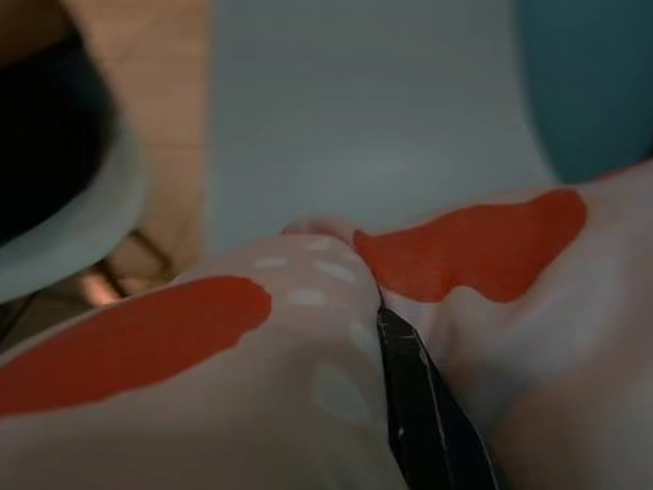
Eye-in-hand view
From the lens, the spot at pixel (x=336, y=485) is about 2.4 inches away.
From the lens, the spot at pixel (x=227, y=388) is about 2.8 inches away.
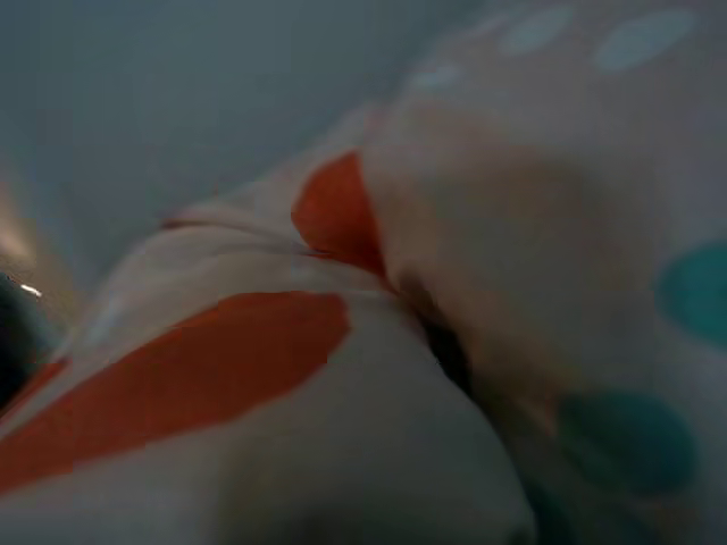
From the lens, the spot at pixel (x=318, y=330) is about 2.9 inches away.
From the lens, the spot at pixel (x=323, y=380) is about 2.6 inches away.
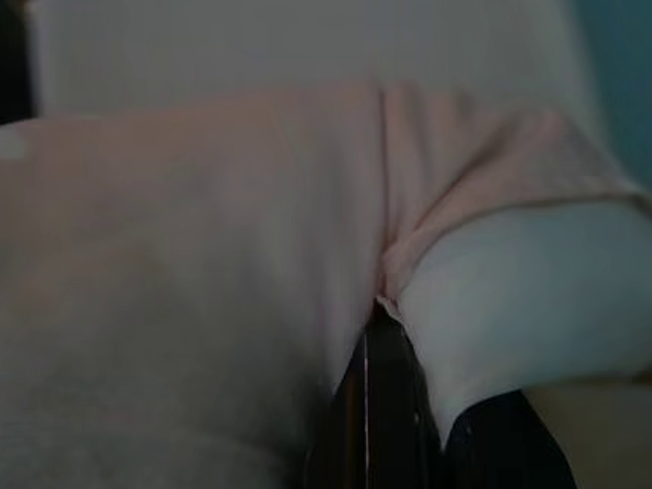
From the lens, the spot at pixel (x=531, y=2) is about 10.3 inches away.
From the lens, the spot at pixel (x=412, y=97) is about 4.1 inches away.
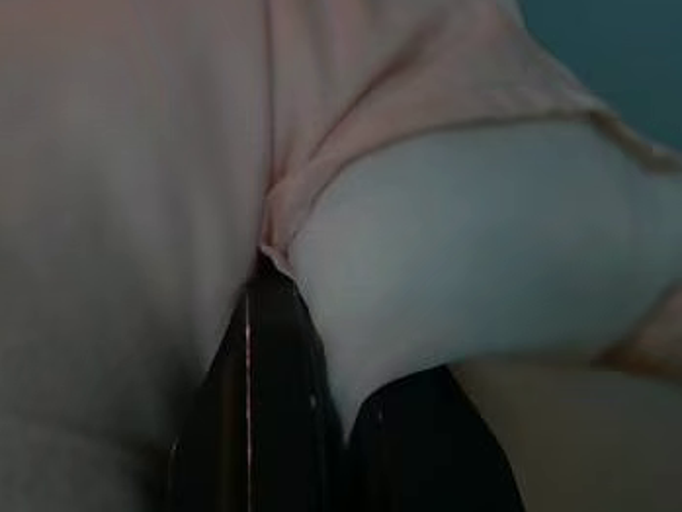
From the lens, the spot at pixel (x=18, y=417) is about 3.0 inches away.
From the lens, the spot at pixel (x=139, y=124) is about 4.2 inches away.
